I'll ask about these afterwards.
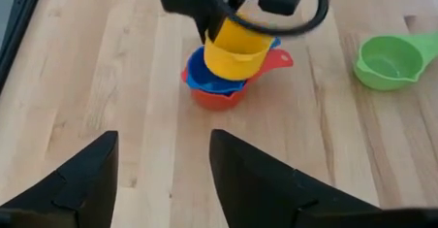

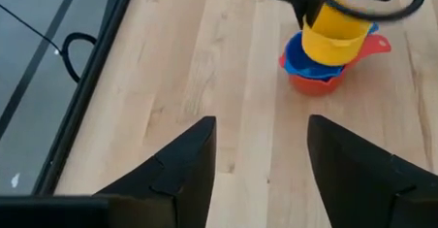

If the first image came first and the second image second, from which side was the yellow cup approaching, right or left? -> Left.
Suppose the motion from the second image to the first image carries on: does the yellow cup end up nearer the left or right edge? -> Left.
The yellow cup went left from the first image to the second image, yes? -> No.
